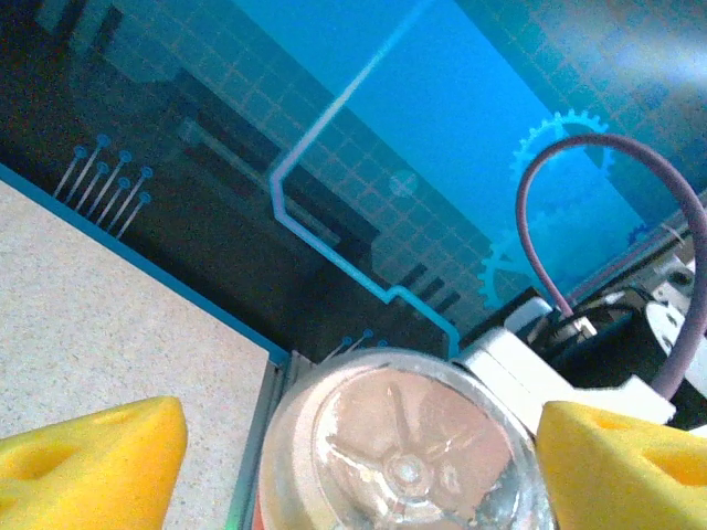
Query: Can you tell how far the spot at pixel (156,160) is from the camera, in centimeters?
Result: 65.0 centimeters
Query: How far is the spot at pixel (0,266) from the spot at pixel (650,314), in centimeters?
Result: 66.9 centimeters
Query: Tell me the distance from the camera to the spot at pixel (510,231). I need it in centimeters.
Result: 70.3 centimeters
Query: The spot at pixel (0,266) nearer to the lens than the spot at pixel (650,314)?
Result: nope
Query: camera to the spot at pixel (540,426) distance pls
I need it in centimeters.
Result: 9.2 centimeters
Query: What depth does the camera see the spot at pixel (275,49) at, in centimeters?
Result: 57.4 centimeters
